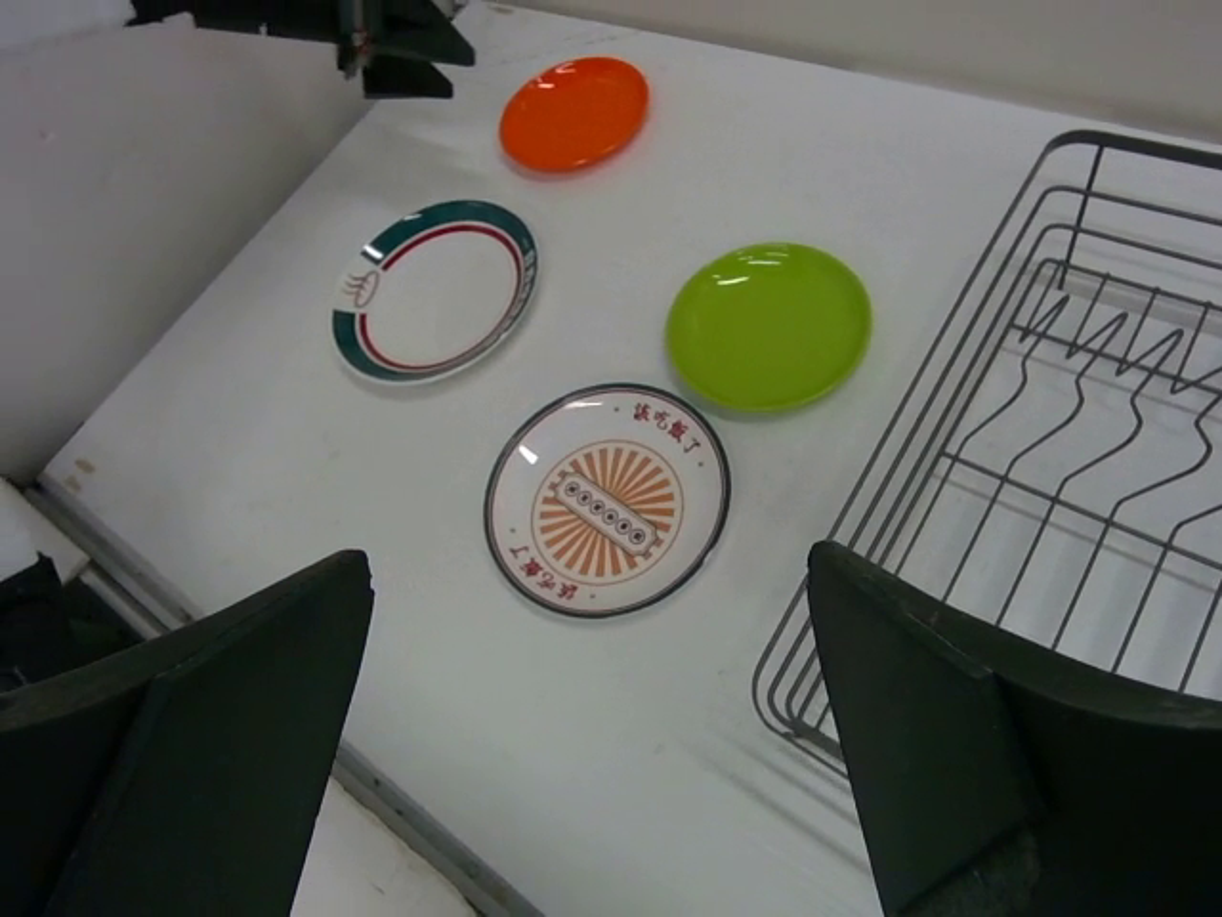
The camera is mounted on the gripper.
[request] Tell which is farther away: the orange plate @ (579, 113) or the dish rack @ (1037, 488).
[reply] orange plate
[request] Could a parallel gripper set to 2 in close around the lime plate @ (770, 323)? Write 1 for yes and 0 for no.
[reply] 0
